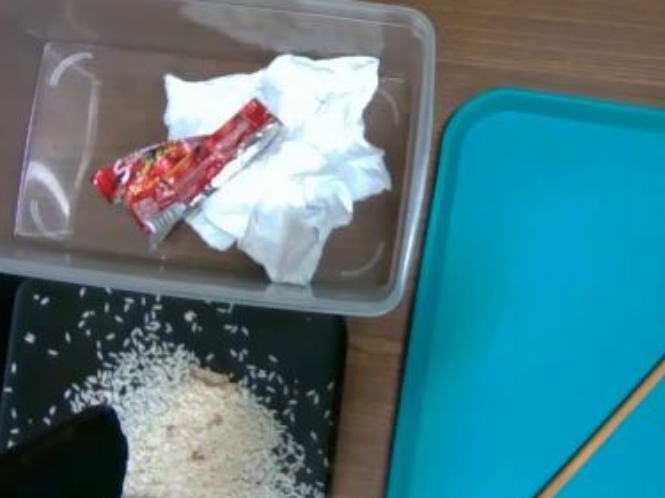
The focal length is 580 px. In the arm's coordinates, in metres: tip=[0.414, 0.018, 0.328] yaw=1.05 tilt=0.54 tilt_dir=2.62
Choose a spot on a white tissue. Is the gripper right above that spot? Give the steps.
White tissue: at (277, 210)
Spot straight below the gripper: (400, 318)
Offset right in the picture ≈ -0.088 m
Offset up in the picture ≈ 0.077 m
Picture right, in the arm's axes = (cos(yaw), sin(yaw)) = (cos(1.05), sin(1.05)) = (0.498, 0.867)
Picture up, in the arm's axes = (-sin(yaw), cos(yaw)) = (-0.867, 0.498)
Move = offset right × picture right + offset up × picture up = -0.088 × (0.498, 0.867) + 0.077 × (-0.867, 0.498) = (-0.111, -0.038) m
New position = tip + move = (0.414, 0.018) + (-0.111, -0.038) = (0.303, -0.020) m
Distance to move = √((-0.111)² + (-0.038)²) = 0.117 m
Lined up (within 0.02 m)? 0.117 ≥ 0.02, so no
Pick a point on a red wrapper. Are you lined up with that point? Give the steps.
Red wrapper: at (165, 178)
Spot straight below the gripper: (400, 318)
Offset right in the picture ≈ -0.165 m
Offset up in the picture ≈ 0.098 m
Picture right, in the arm's axes = (cos(yaw), sin(yaw)) = (cos(1.05), sin(1.05)) = (0.498, 0.867)
Picture up, in the arm's axes = (-sin(yaw), cos(yaw)) = (-0.867, 0.498)
Move = offset right × picture right + offset up × picture up = -0.165 × (0.498, 0.867) + 0.098 × (-0.867, 0.498) = (-0.167, -0.094) m
New position = tip + move = (0.414, 0.018) + (-0.167, -0.094) = (0.247, -0.076) m
Distance to move = √((-0.167)² + (-0.094)²) = 0.192 m
Lined up (within 0.02 m)? 0.192 ≥ 0.02, so no
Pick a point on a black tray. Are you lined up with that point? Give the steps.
Black tray: at (4, 314)
Spot straight below the gripper: (400, 318)
Offset right in the picture ≈ -0.296 m
Offset up in the picture ≈ 0.000 m
Picture right, in the arm's axes = (cos(yaw), sin(yaw)) = (cos(1.05), sin(1.05)) = (0.498, 0.867)
Picture up, in the arm's axes = (-sin(yaw), cos(yaw)) = (-0.867, 0.498)
Move = offset right × picture right + offset up × picture up = -0.296 × (0.498, 0.867) + 0.000 × (-0.867, 0.498) = (-0.147, -0.257) m
New position = tip + move = (0.414, 0.018) + (-0.147, -0.257) = (0.267, -0.239) m
Distance to move = √((-0.147)² + (-0.257)²) = 0.296 m
Lined up (within 0.02 m)? 0.296 ≥ 0.02, so no
